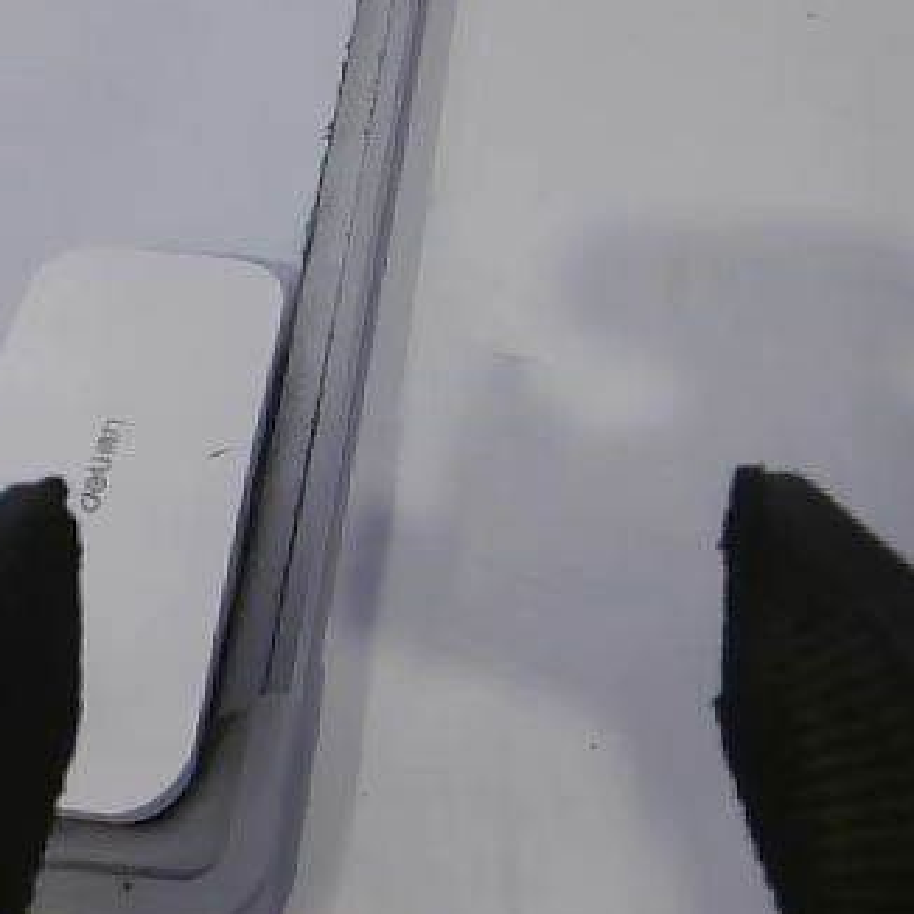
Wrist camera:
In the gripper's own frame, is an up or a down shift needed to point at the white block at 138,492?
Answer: down
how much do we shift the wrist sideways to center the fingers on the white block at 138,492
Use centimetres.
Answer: left by 5.2 cm
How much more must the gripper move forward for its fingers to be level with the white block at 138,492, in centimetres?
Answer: 14.9 cm
